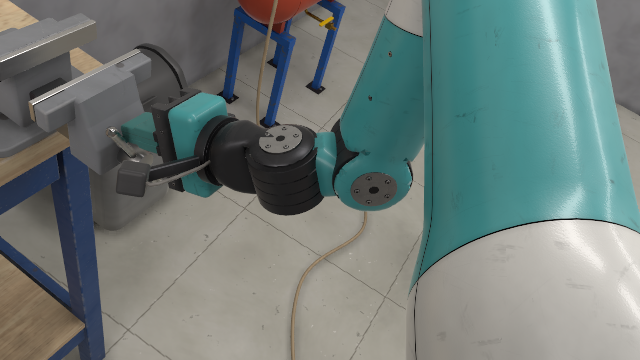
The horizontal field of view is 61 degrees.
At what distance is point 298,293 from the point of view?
5.403 ft

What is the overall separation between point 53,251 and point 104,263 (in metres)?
0.14

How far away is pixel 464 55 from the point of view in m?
0.24

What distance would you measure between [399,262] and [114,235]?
0.91m

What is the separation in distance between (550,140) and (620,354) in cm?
7.9

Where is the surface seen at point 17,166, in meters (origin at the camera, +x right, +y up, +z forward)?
(-0.364, 0.016, 0.656)

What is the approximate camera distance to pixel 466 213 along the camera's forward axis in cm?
20.8

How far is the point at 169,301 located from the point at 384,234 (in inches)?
29.90

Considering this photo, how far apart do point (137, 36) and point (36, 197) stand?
58.8 cm

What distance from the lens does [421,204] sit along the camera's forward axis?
204.3 centimetres

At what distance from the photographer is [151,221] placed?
1.70m

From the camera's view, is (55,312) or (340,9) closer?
(55,312)

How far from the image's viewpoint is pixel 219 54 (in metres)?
2.23

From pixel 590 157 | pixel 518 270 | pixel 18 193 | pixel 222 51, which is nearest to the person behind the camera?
pixel 518 270

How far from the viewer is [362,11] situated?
2898mm

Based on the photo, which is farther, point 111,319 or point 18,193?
point 111,319

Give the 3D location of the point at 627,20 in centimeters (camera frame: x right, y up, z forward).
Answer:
(151.3, 78.5, 267.8)

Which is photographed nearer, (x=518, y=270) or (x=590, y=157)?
(x=518, y=270)

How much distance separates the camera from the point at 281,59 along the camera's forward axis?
1.90 m

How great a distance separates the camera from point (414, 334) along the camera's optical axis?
0.681 ft

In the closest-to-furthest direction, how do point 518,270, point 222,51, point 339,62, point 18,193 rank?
point 518,270
point 18,193
point 222,51
point 339,62

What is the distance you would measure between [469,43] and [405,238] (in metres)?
1.71

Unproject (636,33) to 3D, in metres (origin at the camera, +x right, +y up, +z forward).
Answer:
(1.562, 0.723, 2.688)
